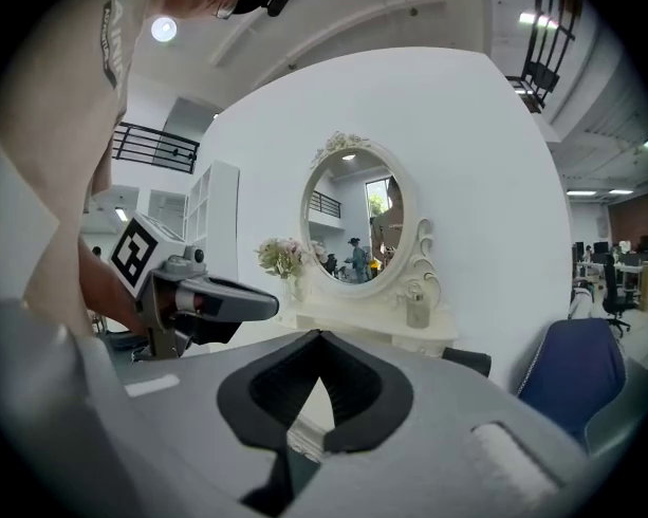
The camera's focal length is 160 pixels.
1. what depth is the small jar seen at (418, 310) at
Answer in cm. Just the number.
40.8
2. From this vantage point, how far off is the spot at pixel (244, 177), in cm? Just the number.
114.8
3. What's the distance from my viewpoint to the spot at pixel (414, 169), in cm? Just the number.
49.1
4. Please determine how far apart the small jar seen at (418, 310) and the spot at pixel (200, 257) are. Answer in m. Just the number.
0.506
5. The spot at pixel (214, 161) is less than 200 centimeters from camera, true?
Yes.
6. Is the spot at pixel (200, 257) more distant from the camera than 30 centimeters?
No.
